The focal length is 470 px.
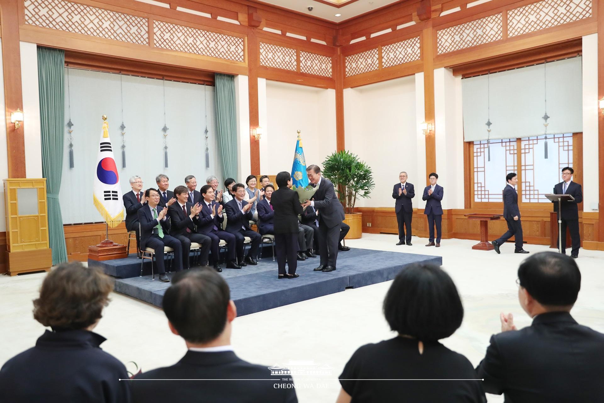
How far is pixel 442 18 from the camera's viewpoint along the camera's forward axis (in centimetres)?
958

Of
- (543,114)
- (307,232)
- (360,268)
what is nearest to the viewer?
(360,268)

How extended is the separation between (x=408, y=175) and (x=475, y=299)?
6231 mm

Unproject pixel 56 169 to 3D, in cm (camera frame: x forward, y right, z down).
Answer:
(746, -387, -51)

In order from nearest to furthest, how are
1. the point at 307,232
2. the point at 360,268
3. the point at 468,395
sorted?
the point at 468,395 < the point at 360,268 < the point at 307,232

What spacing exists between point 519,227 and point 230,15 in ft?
22.1

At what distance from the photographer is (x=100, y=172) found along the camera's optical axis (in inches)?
259

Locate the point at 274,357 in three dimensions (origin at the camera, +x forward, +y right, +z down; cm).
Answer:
(331, -19, 109)

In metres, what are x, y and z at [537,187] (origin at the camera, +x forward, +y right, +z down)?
(8.85, 4.40, -0.26)

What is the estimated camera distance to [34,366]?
1.23m

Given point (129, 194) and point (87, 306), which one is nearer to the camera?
point (87, 306)

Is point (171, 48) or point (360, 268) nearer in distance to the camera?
point (360, 268)

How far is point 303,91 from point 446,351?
34.1 feet

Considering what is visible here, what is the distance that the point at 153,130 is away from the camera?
8.76 metres

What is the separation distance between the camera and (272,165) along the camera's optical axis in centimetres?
1069

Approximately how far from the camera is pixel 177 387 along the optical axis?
1.08 metres

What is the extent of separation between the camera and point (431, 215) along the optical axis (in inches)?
355

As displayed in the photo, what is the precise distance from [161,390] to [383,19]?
35.0 feet

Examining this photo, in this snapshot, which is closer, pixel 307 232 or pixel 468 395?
pixel 468 395

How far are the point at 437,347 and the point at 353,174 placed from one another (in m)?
8.93

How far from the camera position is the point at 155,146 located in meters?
8.78

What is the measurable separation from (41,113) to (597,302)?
25.5 ft

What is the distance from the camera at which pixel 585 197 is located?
7.94 meters
